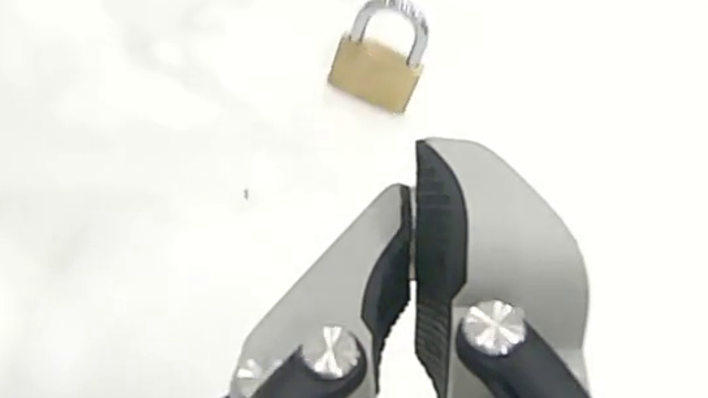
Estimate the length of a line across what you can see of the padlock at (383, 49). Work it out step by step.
Actual size ≈ 4.1 cm
Edges: (345, 33), (421, 66)
Apparent size = √((421 − 345)² + (66 − 33)²) = 83 px
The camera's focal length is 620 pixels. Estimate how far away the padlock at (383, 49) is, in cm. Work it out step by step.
Distance from the camera = focal length × actual size / apparent size = 620 × 4.1 / 83 = 30.6 cm
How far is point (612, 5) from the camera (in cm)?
47.7
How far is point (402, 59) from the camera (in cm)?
31.5
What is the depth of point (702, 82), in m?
0.46
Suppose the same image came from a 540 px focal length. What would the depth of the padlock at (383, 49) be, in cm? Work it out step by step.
Distance from the camera = focal length × actual size / apparent size = 540 × 4.1 / 83 = 26.7 cm
